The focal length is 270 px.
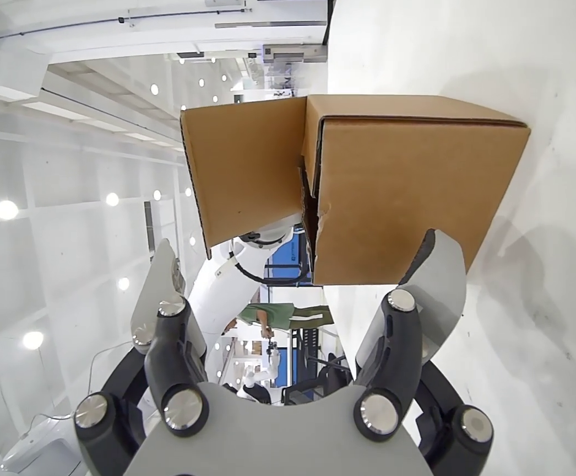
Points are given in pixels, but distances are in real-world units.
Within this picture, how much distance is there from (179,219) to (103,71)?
104.62 inches

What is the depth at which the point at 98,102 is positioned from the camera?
3575mm

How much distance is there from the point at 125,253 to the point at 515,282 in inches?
197.47

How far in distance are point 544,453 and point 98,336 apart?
4.99m

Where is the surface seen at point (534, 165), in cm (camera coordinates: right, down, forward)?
(9.3, -2.7, 9.3)

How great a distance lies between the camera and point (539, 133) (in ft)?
0.29

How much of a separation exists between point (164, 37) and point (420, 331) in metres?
3.65

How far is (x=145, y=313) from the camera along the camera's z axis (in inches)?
3.56

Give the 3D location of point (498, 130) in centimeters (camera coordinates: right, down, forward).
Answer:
(7.9, -4.0, 9.4)

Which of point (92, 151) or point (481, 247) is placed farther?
point (92, 151)

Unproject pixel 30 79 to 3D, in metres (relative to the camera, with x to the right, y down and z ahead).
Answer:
(-2.738, -1.678, 2.557)

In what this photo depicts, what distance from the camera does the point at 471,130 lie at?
9.5cm

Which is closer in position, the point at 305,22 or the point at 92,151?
the point at 305,22

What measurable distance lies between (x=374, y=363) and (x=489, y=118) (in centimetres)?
10.1

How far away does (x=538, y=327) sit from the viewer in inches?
3.66

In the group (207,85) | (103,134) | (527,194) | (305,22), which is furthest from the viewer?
(207,85)

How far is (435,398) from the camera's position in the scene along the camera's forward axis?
7.6cm

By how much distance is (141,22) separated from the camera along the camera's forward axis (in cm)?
255.4

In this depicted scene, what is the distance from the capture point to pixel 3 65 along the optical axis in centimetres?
234.8

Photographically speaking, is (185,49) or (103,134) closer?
(185,49)

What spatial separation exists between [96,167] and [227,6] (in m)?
2.88

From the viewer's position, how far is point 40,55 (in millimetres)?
2627

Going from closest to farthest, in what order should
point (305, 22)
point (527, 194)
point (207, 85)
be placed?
point (527, 194)
point (305, 22)
point (207, 85)
